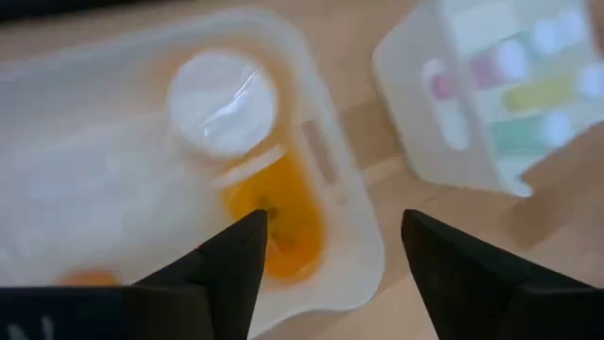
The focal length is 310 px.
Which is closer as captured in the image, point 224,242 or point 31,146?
point 224,242

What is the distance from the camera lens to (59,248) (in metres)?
0.158

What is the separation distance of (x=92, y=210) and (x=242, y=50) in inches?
5.04

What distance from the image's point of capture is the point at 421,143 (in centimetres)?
22.0

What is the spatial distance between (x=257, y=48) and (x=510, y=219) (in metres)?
0.276

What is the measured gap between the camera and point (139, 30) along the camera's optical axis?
0.175m

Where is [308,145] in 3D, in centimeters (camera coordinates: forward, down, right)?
(21.4, -1.9, 0.2)

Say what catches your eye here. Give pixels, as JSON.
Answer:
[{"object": "orange medicine bottle", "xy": [278, 212]}, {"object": "upright white-capped bottle", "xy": [222, 102]}]

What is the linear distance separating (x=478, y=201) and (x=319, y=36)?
7.88 inches

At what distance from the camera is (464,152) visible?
18.9 cm

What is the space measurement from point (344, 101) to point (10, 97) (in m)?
0.194

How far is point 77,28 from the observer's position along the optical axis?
16.3 centimetres

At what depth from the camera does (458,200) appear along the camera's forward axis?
267 mm

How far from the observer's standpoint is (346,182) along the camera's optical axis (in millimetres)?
226

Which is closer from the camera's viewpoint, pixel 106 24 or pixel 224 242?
pixel 224 242

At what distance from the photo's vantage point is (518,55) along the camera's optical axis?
201mm

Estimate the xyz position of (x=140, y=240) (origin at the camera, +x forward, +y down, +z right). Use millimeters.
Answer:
(171, 38, -93)

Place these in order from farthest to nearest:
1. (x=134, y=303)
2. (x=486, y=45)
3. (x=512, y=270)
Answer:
1. (x=486, y=45)
2. (x=512, y=270)
3. (x=134, y=303)
